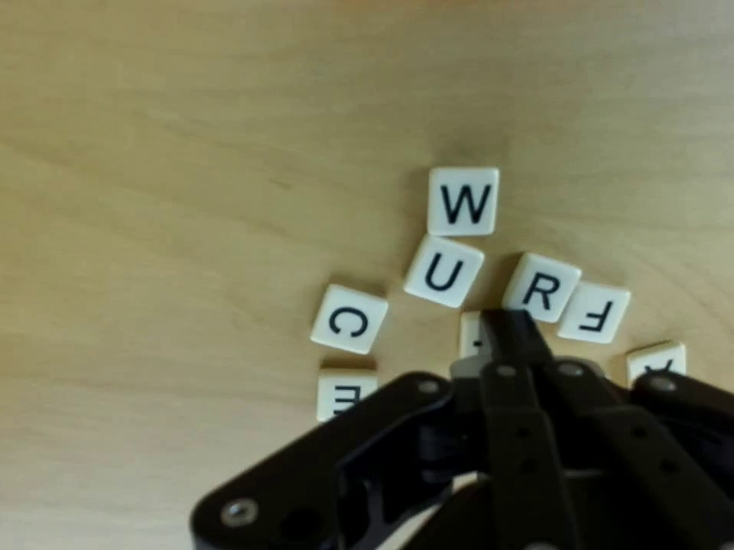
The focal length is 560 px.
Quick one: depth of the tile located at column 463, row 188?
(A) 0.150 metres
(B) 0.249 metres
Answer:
(A) 0.150 metres
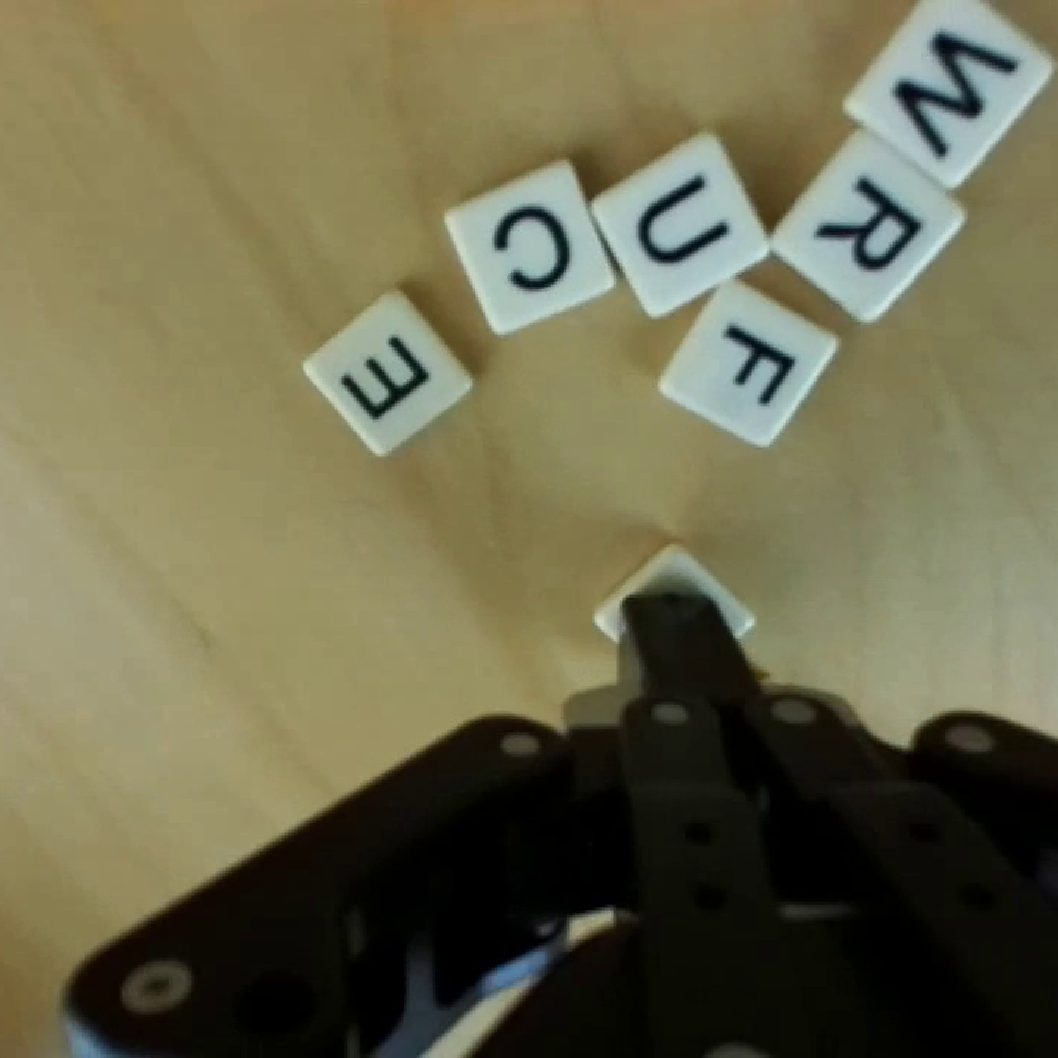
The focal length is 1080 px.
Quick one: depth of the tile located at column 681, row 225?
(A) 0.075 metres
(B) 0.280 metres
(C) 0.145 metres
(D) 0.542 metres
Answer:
(C) 0.145 metres
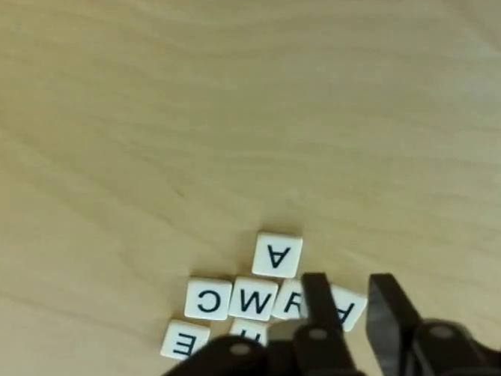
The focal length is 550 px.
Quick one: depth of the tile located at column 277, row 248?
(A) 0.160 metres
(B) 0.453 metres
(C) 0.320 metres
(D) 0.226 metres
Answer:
(D) 0.226 metres
